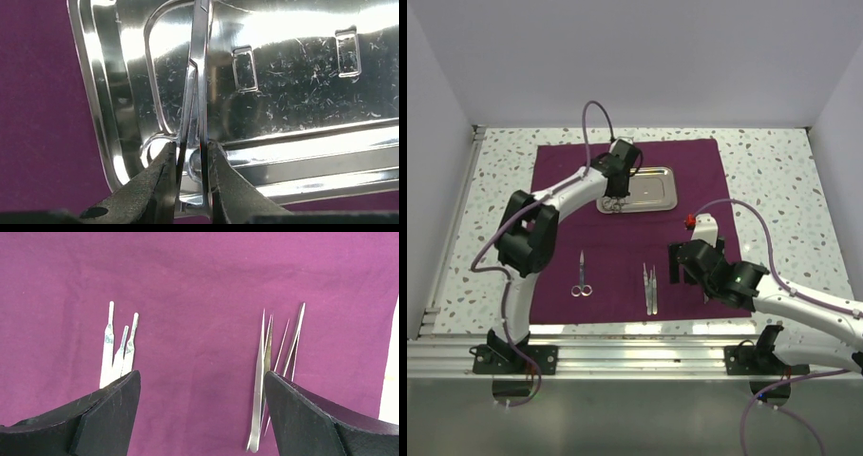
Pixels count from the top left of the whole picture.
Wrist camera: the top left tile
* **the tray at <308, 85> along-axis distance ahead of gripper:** 1.7 inches.
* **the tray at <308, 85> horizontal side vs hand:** Right.
